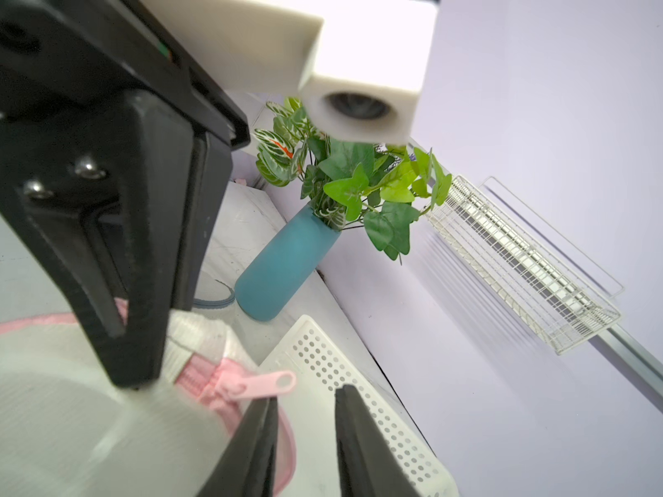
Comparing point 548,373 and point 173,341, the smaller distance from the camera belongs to point 173,341.
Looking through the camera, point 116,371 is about 8.0cm away.
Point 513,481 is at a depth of 54.6cm.
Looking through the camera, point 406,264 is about 66.6cm away.
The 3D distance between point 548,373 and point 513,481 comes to 19.8cm.
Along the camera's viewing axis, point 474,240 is 59.4cm out.
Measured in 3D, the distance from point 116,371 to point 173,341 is 1.8cm.
